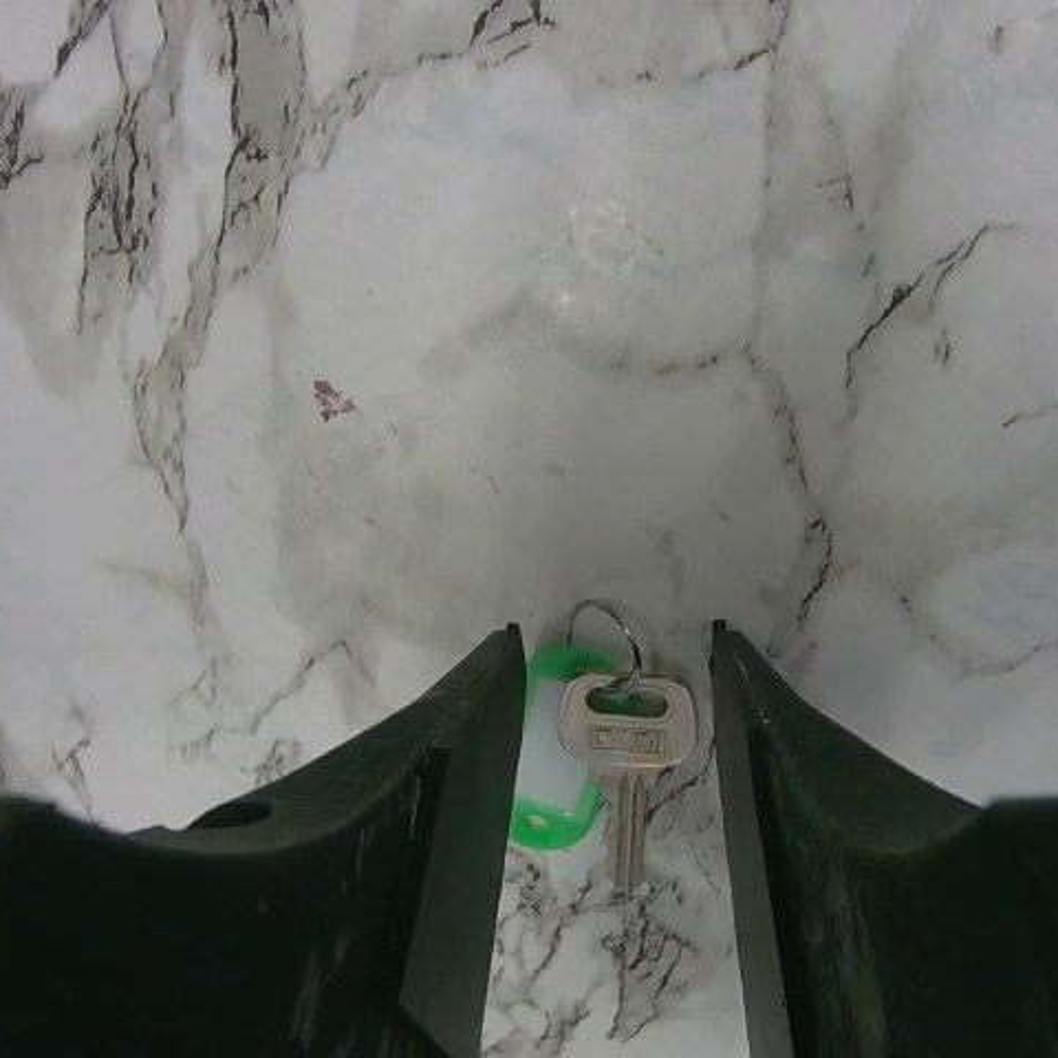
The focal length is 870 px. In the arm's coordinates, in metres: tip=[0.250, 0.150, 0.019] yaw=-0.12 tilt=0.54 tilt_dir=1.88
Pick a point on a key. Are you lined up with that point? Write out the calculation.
Key: at (629, 750)
Where the gripper would land: (627, 628)
Offset right in the picture ~ 0.001 m
Offset up in the picture ~ -0.024 m
Picture right, in the arm's axes = (cos(yaw), sin(yaw)) = (cos(-0.12), sin(-0.12)) = (0.993, -0.120)
Picture up, in the arm's axes = (-sin(yaw), cos(yaw)) = (0.120, 0.993)
Move = offset right * picture right + offset up * picture up = 0.001 * (0.993, -0.120) + (-0.024) * (0.120, 0.993) = (-0.002, -0.024) m
Goal = tip + move = (0.250, 0.150) + (-0.002, -0.024) = (0.248, 0.126) m
Length of the move = sqrt((-0.002)**2 + (-0.024)**2) = 0.024 m
Lined up (within 0.02 m)? 0.024 >= 0.02, so no
